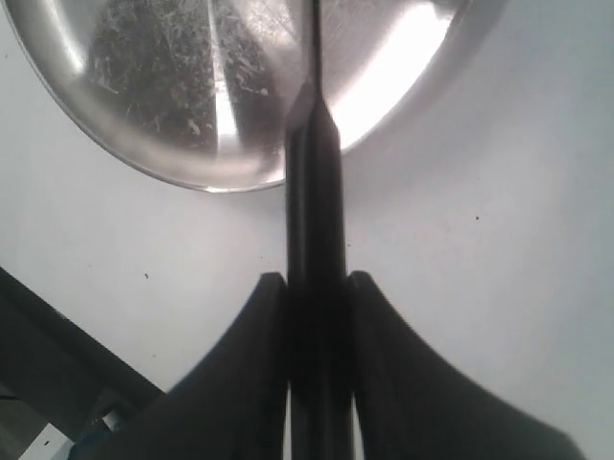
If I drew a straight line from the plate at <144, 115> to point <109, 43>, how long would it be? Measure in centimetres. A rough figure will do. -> around 5 centimetres
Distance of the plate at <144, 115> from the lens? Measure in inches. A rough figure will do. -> around 11 inches
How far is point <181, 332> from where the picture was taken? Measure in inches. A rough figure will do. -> around 12 inches
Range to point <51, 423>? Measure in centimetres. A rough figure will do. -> around 37 centimetres
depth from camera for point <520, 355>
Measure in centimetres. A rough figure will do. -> around 21 centimetres
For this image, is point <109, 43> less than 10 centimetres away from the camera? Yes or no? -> no
